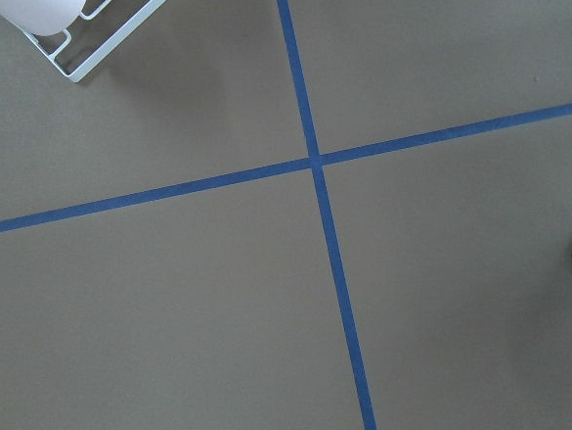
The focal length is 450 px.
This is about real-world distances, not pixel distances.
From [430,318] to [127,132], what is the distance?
0.318 meters

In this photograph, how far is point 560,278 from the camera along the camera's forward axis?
0.387 m

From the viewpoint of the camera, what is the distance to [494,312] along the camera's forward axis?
1.272ft

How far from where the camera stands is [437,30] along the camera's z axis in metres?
0.411

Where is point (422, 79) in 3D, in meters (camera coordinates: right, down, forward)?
(0.123, -0.121, 0.408)

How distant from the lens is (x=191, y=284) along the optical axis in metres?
0.405

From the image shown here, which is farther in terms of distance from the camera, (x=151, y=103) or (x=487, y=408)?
(x=151, y=103)

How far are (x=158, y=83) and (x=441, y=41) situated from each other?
0.854 feet

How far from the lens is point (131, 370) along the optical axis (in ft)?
1.320

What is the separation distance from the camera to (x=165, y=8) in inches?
16.87

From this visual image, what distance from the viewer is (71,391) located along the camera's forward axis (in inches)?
15.91

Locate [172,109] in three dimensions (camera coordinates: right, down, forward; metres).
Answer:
(-0.104, -0.097, 0.420)

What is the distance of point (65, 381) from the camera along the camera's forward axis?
40.5 centimetres

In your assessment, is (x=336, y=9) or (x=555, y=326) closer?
(x=555, y=326)

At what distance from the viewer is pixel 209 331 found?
401 mm

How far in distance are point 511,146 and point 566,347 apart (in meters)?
0.177

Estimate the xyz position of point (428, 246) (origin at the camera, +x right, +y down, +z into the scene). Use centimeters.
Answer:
(12.4, 2.7, 39.6)

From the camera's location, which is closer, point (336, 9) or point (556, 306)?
point (556, 306)

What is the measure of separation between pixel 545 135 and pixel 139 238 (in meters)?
0.371

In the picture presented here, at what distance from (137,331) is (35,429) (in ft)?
0.413

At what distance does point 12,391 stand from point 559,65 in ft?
1.866
